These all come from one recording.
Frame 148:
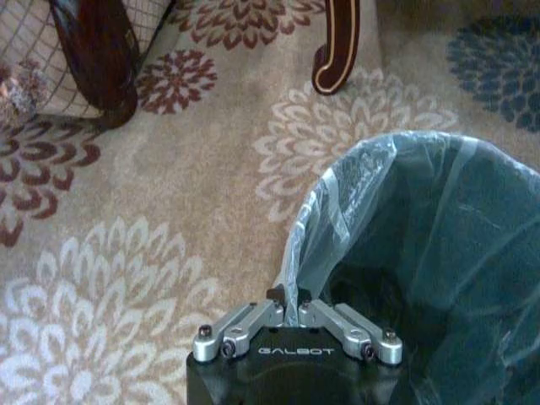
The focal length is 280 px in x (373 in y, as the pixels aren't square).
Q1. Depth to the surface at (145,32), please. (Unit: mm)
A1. roughly 711 mm

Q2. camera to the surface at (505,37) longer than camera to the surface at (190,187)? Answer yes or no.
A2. yes

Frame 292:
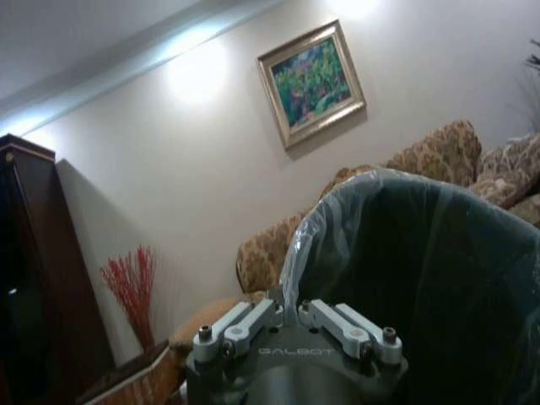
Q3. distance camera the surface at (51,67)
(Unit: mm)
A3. roughly 2207 mm

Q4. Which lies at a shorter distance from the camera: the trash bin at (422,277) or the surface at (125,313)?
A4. the trash bin at (422,277)

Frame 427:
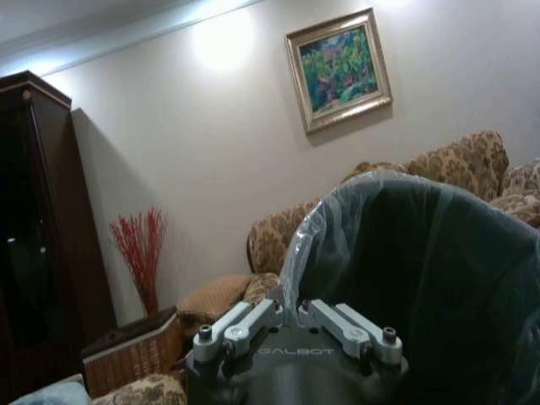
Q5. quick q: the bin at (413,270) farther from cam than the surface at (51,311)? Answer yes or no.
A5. no

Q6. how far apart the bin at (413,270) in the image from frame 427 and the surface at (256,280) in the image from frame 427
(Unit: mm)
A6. roughly 1540 mm

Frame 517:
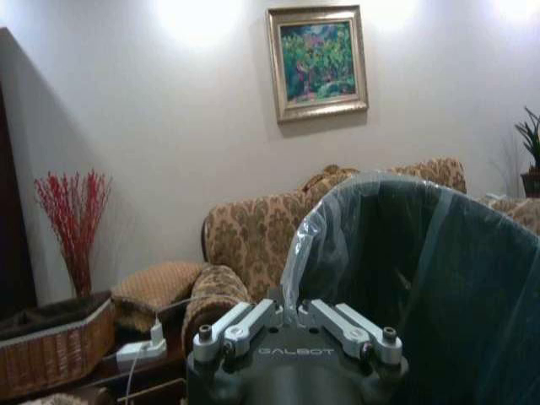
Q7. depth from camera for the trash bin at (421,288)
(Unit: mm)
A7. roughly 295 mm

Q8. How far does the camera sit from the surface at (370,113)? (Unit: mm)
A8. roughly 2350 mm

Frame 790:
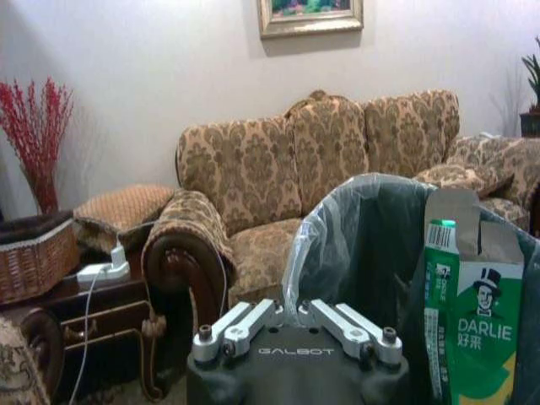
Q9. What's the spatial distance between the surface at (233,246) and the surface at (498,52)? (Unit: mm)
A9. roughly 2638 mm

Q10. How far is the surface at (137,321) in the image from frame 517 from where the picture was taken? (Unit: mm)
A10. roughly 1472 mm

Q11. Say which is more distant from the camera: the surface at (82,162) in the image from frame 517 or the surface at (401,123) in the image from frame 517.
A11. the surface at (401,123) in the image from frame 517

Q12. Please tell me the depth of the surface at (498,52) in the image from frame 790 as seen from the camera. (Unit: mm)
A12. roughly 2395 mm

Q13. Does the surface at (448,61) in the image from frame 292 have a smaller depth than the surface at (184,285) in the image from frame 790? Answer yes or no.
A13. no

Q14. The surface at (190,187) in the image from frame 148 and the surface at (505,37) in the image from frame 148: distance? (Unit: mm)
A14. roughly 839 mm

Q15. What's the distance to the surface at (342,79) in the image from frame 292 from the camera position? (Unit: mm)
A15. roughly 2462 mm

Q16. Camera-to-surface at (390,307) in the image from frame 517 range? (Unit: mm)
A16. roughly 314 mm

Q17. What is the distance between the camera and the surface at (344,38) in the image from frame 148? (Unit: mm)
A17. roughly 595 mm

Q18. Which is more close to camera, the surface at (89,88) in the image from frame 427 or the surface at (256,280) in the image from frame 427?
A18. the surface at (256,280) in the image from frame 427

